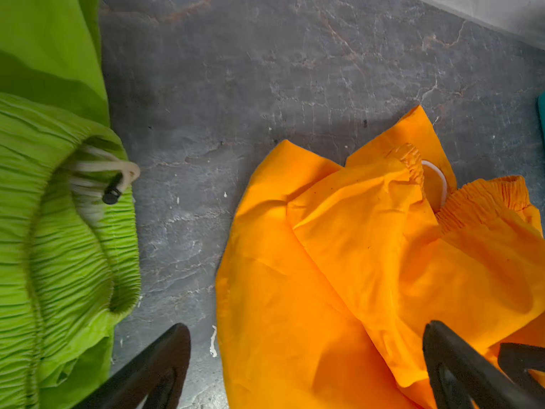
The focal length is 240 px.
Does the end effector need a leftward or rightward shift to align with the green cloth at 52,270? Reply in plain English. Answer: In this image, the green cloth at 52,270 sits on the gripper's left.
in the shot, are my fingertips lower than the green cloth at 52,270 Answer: Yes.
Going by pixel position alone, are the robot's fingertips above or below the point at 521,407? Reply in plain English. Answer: In the frame, the robot's fingertips are above the point at 521,407.
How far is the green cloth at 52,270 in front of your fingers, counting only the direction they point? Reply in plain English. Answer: Looking down the gripper's axis, the fingertips are behind the green cloth at 52,270 by 5.5 centimeters.
